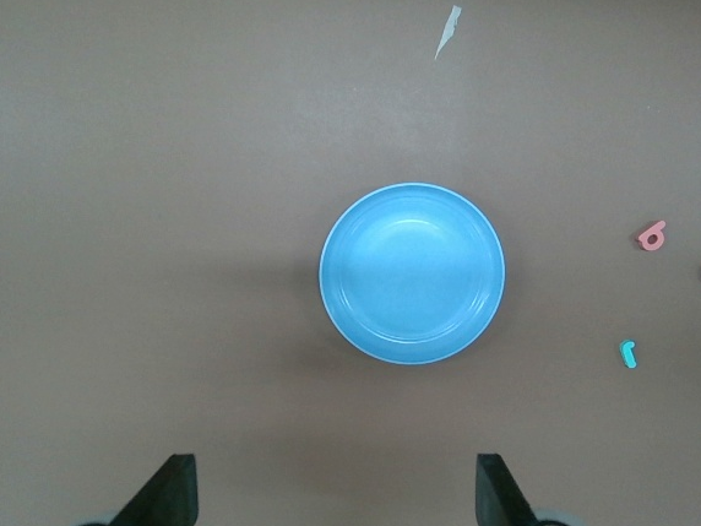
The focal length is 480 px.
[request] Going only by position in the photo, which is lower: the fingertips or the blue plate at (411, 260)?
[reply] In the photo, the fingertips appear lower than the blue plate at (411, 260).
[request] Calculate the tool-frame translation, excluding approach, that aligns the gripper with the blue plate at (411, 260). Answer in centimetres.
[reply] In the gripper frame, pointing the fingers straight at the blue plate at (411, 260) calls for a shift of 5.7 centimetres to the right and 5.7 centimetres up.
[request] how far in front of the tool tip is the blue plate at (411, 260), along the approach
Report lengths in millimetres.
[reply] The approach depth from the fingertips to the blue plate at (411, 260) is about 363 millimetres.
